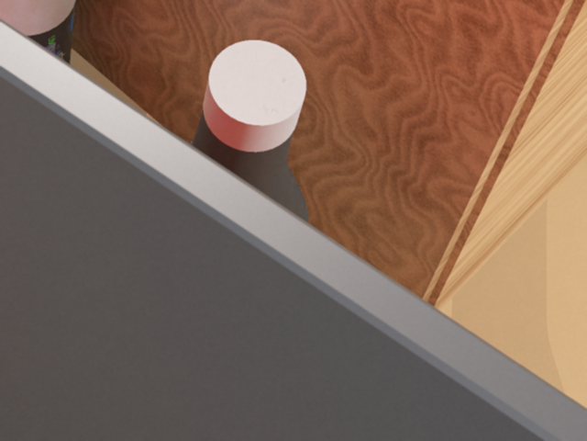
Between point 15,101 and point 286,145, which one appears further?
point 286,145

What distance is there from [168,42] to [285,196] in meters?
0.165

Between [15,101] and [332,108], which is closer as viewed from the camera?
[15,101]

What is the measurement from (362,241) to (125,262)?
0.505 m

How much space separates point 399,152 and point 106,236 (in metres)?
0.445

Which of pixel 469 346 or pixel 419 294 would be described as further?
pixel 419 294

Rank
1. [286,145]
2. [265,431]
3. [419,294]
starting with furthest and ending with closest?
[419,294] > [286,145] > [265,431]

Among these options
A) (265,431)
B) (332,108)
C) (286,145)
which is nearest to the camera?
(265,431)

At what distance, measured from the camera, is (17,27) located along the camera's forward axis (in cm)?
81.4

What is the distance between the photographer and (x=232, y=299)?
325 mm

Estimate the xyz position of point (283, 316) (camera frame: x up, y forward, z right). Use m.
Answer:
(-0.015, 0.319, -0.001)

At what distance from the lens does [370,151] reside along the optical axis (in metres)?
0.788

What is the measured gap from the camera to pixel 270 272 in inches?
12.22

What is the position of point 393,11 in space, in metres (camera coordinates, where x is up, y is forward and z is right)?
(0.071, 0.713, 0.034)

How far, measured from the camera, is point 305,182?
840 millimetres

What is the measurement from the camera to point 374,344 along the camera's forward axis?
0.308 m

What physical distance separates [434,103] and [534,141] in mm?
51

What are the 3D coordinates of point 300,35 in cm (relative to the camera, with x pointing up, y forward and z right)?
(6.7, 76.6, 0.3)

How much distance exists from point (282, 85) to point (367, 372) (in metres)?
0.334

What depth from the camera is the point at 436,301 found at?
2.786 feet

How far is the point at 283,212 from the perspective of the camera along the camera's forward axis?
0.309 m

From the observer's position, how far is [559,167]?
0.872 m

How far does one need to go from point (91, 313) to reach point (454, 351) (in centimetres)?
8.3
